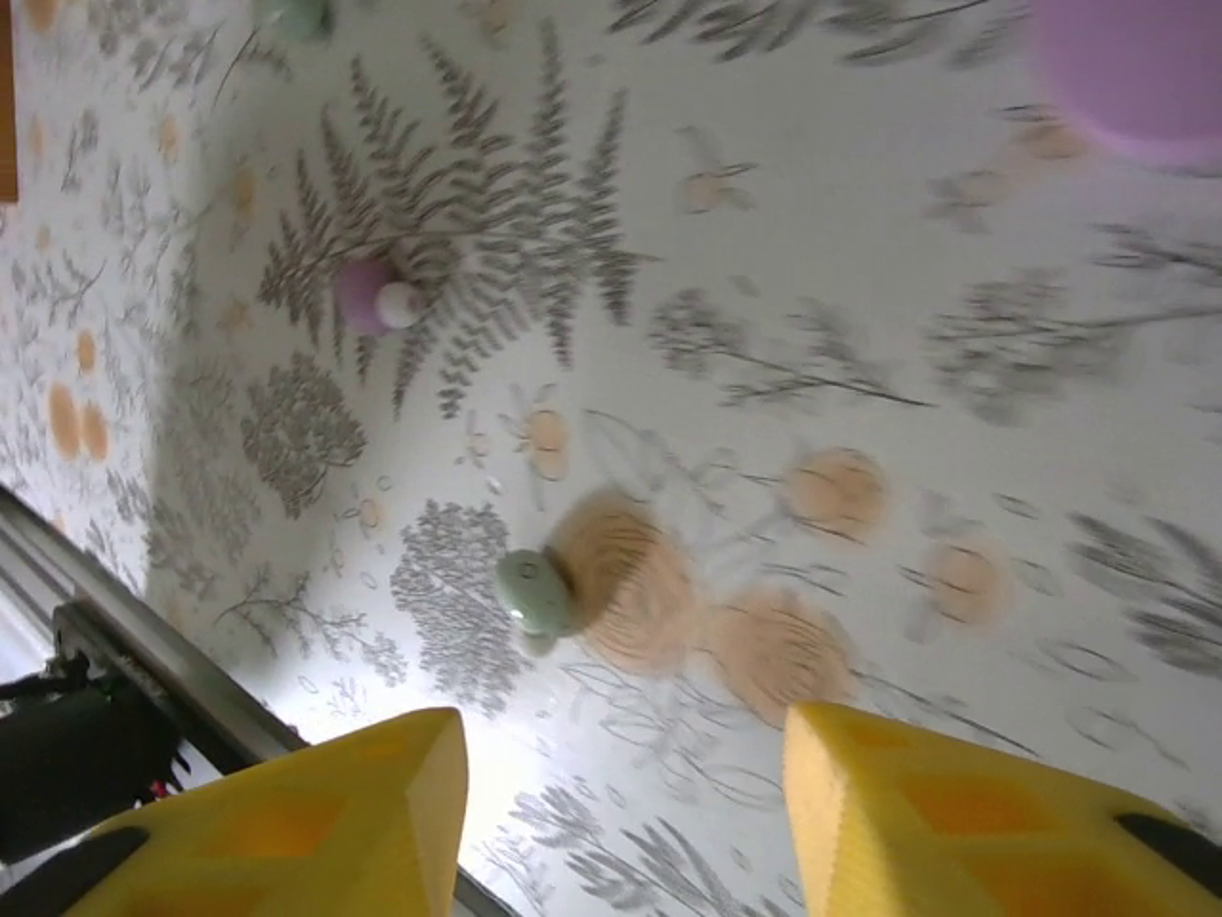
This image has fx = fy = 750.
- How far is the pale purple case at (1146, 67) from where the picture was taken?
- I'd estimate 10.5 cm.
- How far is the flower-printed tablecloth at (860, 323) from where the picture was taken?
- I'd estimate 13.6 cm.
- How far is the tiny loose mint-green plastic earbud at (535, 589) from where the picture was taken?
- I'd estimate 17.9 cm.
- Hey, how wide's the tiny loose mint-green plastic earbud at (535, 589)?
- It measures about 1.6 cm.
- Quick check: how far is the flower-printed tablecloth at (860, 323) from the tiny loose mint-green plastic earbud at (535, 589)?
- Around 9.5 cm.
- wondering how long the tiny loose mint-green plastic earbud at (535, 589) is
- Roughly 2.3 cm.
